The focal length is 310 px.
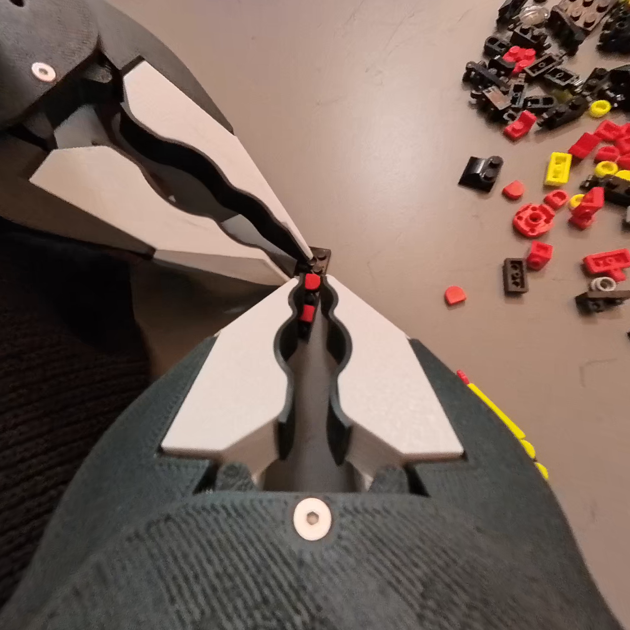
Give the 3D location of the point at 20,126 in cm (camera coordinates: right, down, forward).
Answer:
(-9.4, -6.1, 9.7)

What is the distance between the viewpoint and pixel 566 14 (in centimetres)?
16.1

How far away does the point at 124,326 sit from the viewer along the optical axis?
16.8 centimetres

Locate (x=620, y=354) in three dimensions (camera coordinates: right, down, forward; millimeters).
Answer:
(126, 16, 128)

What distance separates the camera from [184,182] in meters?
0.15

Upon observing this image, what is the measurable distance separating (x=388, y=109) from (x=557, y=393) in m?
0.17

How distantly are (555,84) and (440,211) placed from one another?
0.09 meters

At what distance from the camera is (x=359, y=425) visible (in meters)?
0.07

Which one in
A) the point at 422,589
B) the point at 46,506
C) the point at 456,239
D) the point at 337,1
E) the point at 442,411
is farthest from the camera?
the point at 337,1

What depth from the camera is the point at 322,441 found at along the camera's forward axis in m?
0.14

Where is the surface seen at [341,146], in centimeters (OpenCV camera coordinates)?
(1.6, -9.9, 17.7)

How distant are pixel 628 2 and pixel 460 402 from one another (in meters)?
0.25

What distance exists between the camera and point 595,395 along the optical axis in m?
0.13

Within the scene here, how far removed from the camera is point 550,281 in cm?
13.9

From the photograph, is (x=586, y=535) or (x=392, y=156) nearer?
(x=586, y=535)

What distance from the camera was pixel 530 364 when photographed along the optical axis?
13.3cm

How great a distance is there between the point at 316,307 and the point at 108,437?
0.10m

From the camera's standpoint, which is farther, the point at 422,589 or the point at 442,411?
the point at 442,411

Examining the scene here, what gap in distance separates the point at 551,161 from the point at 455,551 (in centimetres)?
17.6

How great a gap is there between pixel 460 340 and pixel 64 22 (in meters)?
0.19

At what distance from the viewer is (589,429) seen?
0.12m

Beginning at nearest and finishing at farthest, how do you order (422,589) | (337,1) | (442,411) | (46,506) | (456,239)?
1. (422,589)
2. (442,411)
3. (46,506)
4. (456,239)
5. (337,1)
